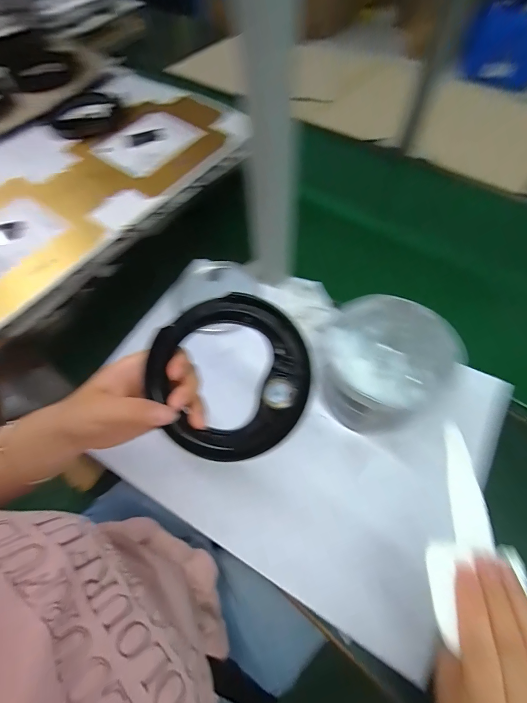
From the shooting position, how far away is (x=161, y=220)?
0.469 m

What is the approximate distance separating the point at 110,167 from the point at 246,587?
2.139 ft

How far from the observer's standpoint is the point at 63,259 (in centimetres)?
39.0

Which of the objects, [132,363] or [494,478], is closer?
[132,363]

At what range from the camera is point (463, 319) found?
0.581 meters

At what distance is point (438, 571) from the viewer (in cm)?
21.0

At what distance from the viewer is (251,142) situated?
496 mm

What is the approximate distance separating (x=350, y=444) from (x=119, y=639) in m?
0.277

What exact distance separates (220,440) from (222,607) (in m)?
0.301

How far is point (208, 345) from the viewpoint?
45.7 cm

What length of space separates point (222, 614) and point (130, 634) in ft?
0.801

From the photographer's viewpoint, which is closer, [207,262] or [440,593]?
[440,593]

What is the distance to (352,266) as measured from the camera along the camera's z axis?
0.624 metres

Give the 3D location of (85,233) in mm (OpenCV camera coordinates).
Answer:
(-223, -148, 403)

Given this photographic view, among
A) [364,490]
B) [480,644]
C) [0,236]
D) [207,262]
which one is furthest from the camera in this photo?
[207,262]

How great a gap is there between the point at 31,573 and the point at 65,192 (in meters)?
0.454

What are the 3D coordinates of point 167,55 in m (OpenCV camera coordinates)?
(-0.360, -1.110, 1.216)

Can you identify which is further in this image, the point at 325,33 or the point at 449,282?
the point at 325,33

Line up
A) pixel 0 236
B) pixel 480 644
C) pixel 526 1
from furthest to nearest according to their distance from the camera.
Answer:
pixel 526 1, pixel 0 236, pixel 480 644

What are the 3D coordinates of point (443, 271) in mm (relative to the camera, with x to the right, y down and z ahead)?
(332, -147, 582)

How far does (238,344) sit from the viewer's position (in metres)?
0.458

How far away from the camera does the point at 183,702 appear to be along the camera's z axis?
19.7 centimetres

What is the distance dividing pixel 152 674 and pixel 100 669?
33 millimetres
